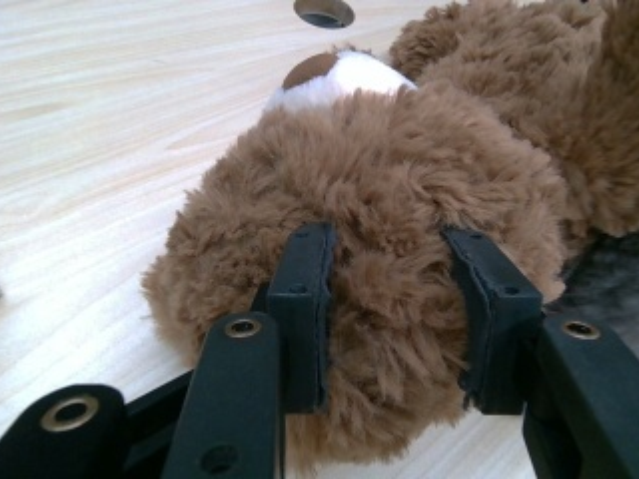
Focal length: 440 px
The distance from the camera to the spot at pixel (374, 130) is 9.8 cm.
The distance from the camera to the spot at pixel (228, 84) comes out to 28.5 cm.
Measured point to point, the spot at pixel (228, 84) and the spot at pixel (374, 130) are 21.5 cm apart.
The range from the camera to the spot at pixel (544, 60) is 15.1 cm.
The depth at the spot at pixel (558, 372) is 5.9 cm.
